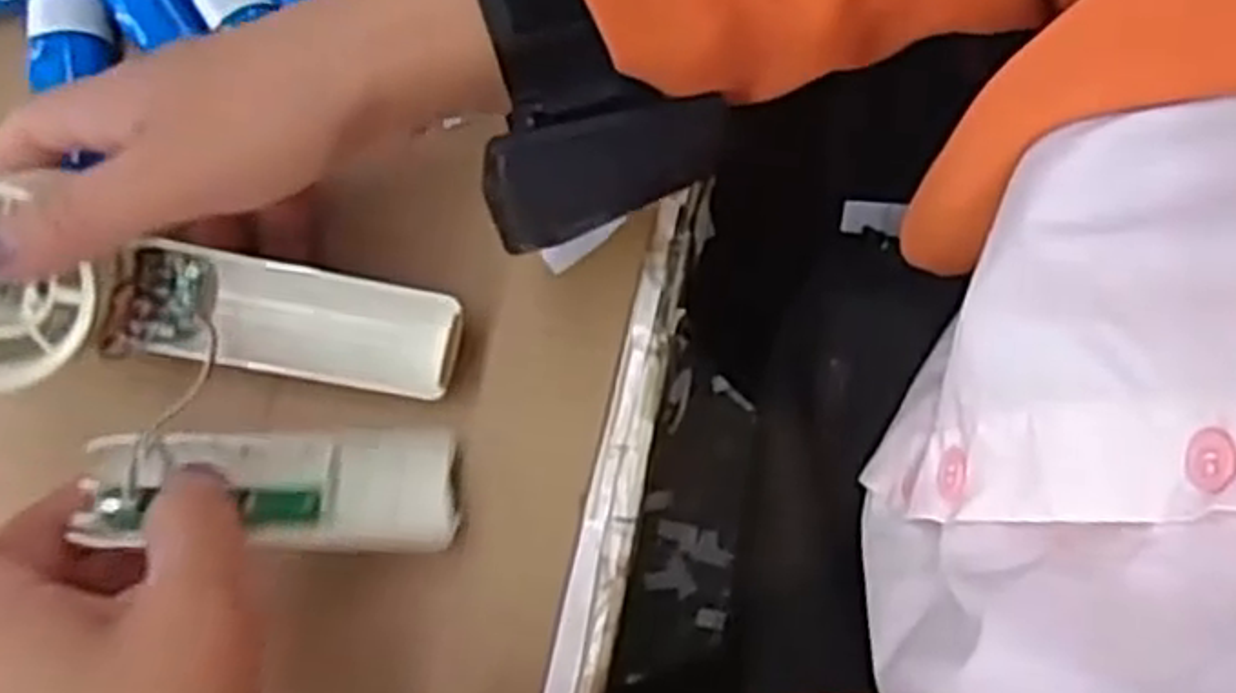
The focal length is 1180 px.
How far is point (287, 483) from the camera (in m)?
0.326
